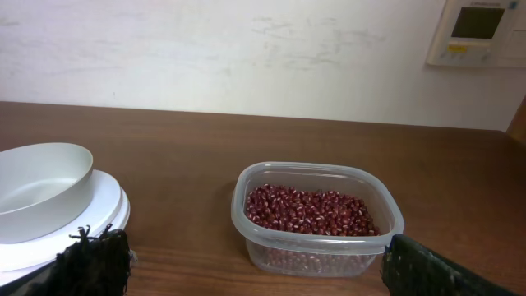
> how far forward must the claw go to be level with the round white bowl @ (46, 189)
0.183 m
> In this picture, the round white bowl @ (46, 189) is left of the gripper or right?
Left
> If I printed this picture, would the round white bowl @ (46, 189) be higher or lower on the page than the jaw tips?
Higher
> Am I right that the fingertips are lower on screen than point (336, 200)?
Yes
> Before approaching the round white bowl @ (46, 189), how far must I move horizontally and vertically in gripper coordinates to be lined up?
0.248 m left / 0.099 m down
